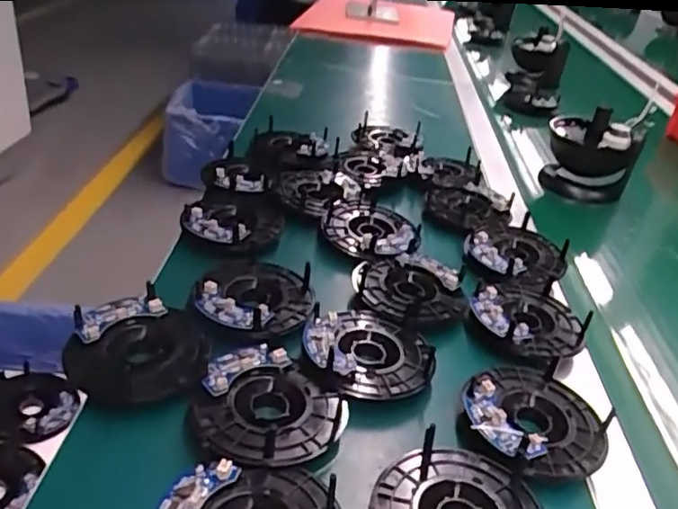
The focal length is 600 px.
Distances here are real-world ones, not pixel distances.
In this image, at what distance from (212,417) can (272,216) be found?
276mm

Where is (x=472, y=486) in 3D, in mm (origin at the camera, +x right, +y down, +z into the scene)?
(82, 143, 370)

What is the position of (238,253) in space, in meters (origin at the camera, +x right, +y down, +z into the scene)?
(-0.095, -0.001, 0.569)

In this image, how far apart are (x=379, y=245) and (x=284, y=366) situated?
18.9 cm

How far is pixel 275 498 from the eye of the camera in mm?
353

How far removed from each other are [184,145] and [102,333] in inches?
73.86

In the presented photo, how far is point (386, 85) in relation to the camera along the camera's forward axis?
4.864 ft

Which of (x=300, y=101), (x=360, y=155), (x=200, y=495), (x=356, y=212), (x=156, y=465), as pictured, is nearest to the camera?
(x=200, y=495)

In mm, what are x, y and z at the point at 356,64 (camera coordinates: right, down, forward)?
(39, -422, 1336)

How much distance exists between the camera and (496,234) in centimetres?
64.0

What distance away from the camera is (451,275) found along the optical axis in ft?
1.813

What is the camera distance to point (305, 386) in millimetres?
431

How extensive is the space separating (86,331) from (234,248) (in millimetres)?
167

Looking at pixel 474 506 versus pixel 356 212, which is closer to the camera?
pixel 474 506

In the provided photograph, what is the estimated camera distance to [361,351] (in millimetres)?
476

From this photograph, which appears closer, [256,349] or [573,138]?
[256,349]

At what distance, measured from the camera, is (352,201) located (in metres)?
0.668

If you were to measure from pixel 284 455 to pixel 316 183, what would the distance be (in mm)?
400

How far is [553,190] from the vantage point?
32.29 inches

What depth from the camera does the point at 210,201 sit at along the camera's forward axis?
0.631 metres

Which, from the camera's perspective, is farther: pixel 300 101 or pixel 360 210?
pixel 300 101

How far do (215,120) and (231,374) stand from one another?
194.2cm

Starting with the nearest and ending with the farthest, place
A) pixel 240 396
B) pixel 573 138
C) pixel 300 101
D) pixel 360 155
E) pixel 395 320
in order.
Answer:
pixel 240 396 < pixel 395 320 < pixel 360 155 < pixel 573 138 < pixel 300 101
